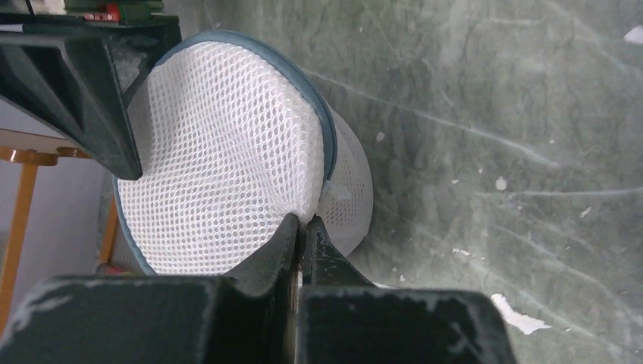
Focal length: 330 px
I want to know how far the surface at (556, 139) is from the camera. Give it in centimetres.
19.9 cm
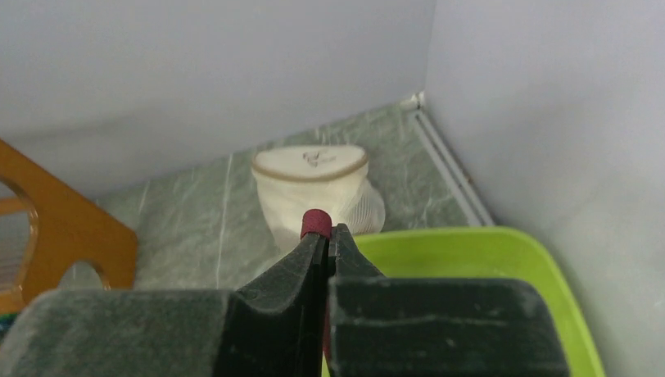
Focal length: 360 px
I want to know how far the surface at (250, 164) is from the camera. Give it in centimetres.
63.4 cm
